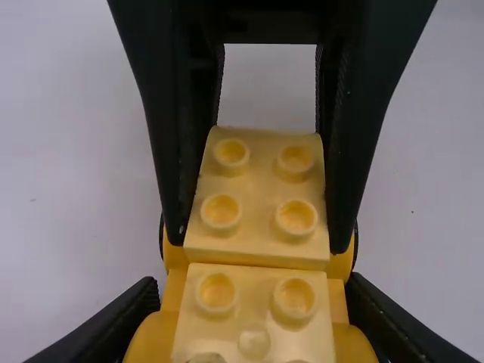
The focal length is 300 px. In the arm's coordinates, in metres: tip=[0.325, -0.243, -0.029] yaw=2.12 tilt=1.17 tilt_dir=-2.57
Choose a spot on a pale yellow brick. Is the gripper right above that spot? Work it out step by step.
Pale yellow brick: at (254, 324)
Where the gripper would land: (250, 291)
Offset right in the picture ≈ 0.002 m
Offset up in the picture ≈ -0.019 m
Picture right, in the arm's axes = (cos(yaw), sin(yaw)) = (cos(2.12), sin(2.12)) = (-0.522, 0.853)
Picture up, in the arm's axes = (-sin(yaw), cos(yaw)) = (-0.853, -0.522)
Move = offset right * picture right + offset up * picture up = 0.002 * (-0.522, 0.853) + (-0.019) * (-0.853, -0.522) = (0.015, 0.012) m
Goal = tip + move = (0.325, -0.243) + (0.015, 0.012) = (0.340, -0.231) m
Length of the move = sqrt(0.015^2 + 0.012^2) = 0.019 m
Lined up (within 0.02 m)? 0.019 < 0.02, so yes
